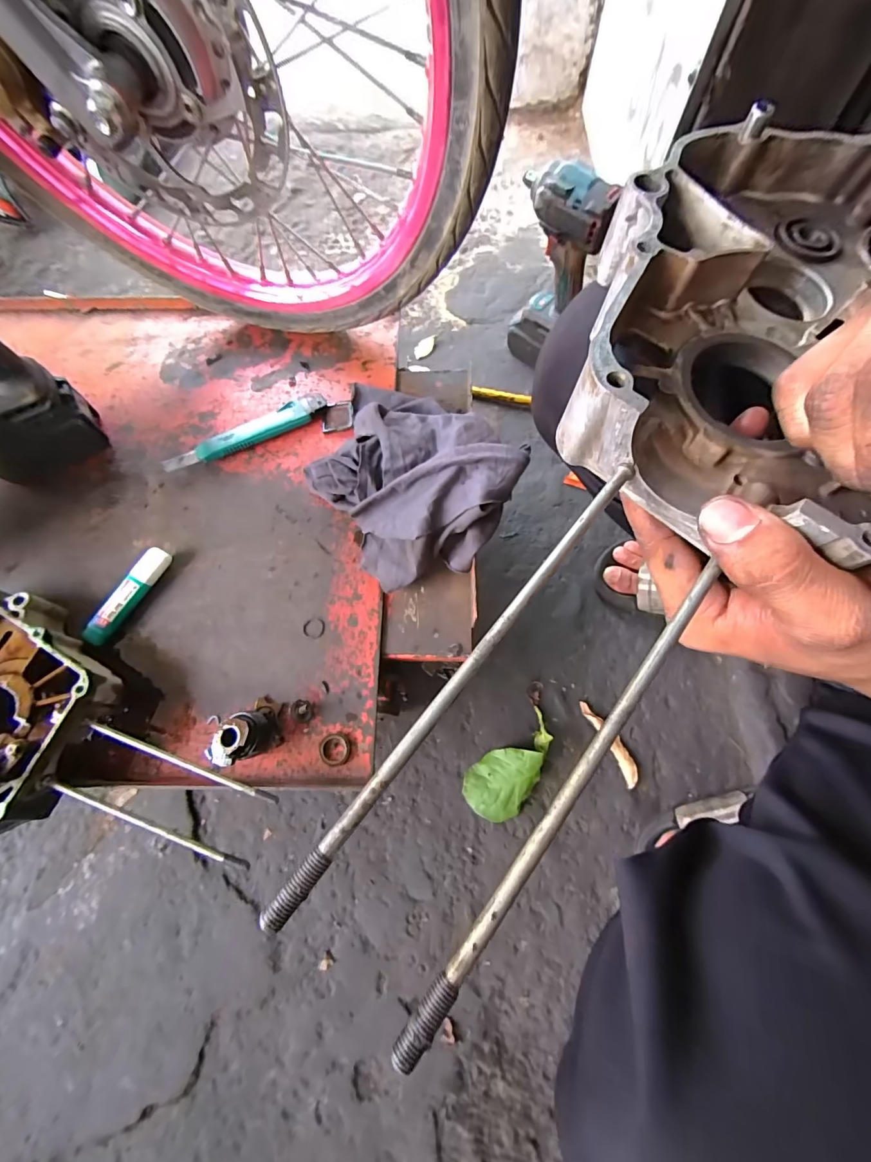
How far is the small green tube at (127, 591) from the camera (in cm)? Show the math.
Edge pixels: (164, 550), (88, 643)
True span ≈ 11.9 cm
Apparent span = √((164 − 88)² + (643 − 550)²) = 120 px
Focal length ≈ 420 px
Depth = focal length × true span / apparent span = 420 × 11.9 / 120 = 41.6 cm
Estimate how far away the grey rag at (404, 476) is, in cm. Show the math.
Edge pixels: (482, 418), (382, 590)
True span ≈ 21.0 cm
Apparent span = √((482 − 382)² + (590 − 418)²) = 199 px
Depth = focal length × true span / apparent span = 420 × 21.0 / 199 = 44.3 cm
